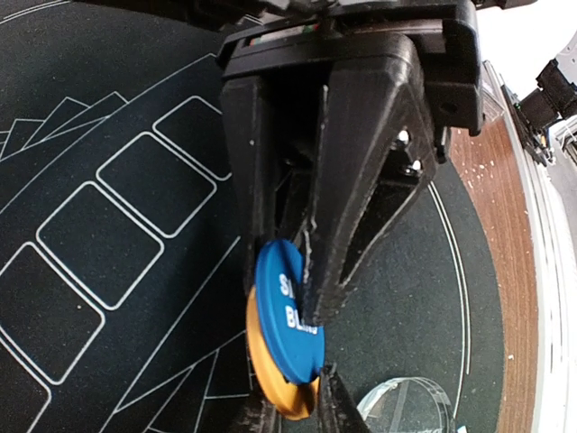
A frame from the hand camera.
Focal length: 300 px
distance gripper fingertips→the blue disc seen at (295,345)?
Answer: 2.3 cm in a straight line.
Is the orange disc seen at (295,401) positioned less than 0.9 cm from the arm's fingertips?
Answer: No
